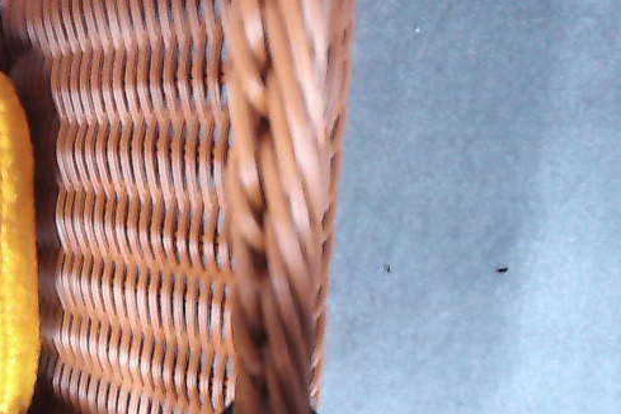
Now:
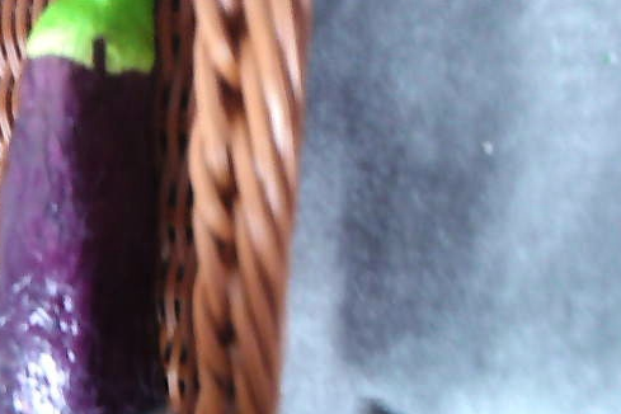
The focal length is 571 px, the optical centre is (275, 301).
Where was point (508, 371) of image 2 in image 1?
[434, 139]
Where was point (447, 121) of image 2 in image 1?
[399, 19]
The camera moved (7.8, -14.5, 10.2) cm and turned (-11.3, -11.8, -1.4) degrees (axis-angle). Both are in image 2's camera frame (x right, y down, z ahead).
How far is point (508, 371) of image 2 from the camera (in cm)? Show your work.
Match in image 1: (434, 139)
Lens distortion: small
Without the rotation = (434, 139) rotated by (11.3, 11.8, 1.4) degrees = (598, -7)
Parallax in y = -7 - 371 = -378 px
Pixels from centre = -7 - 301 = -308 px
Depth = (focal length * move down - pixels from centre * move ahead) / parallax = (571 * (-14.5) - (-308) * 10.2) / (-378) = (-8279.5 - (-3141.6)) / (-378) = -5137.9 / (-378) = 13.6 cm
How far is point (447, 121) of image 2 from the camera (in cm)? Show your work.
Match in image 1: (399, 19)
Lens distortion: small
Without the rotation = (399, 19) rotated by (11.3, 11.8, 1.4) degrees = (568, -164)
Parallax in y = -164 - 121 = -285 px
Pixels from centre = -164 - 301 = -465 px
Depth = (focal length * move down - pixels from centre * move ahead) / parallax = (571 * (-14.5) - (-465) * 10.2) / (-285) = (-8279.5 - (-4743)) / (-285) = -3536.5 / (-285) = 12.4 cm
